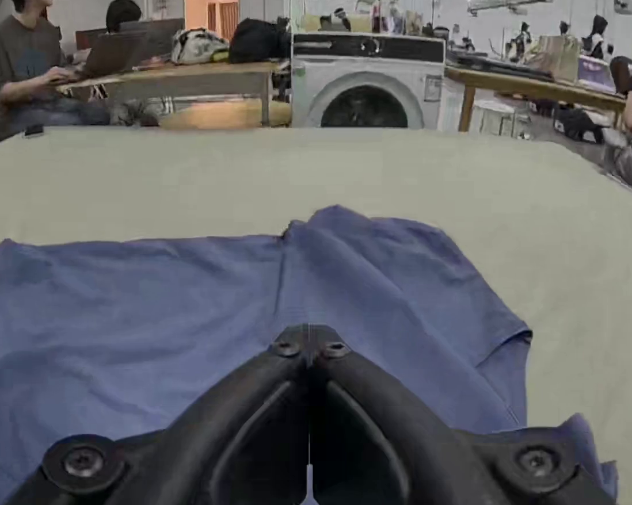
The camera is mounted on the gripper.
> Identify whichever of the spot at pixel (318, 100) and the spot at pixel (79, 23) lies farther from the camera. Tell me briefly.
The farther one is the spot at pixel (79, 23).
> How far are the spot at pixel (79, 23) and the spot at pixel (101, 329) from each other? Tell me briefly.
Straight line: 231.8 inches.
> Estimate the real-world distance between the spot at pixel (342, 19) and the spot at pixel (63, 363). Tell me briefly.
Around 252.9 inches.
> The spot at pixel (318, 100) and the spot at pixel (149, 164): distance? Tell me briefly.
Just about 29.1 inches.
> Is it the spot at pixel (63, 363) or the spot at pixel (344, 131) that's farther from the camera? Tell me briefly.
The spot at pixel (344, 131) sits farther back.
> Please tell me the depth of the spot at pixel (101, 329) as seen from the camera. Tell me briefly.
Approximately 10.7 inches.
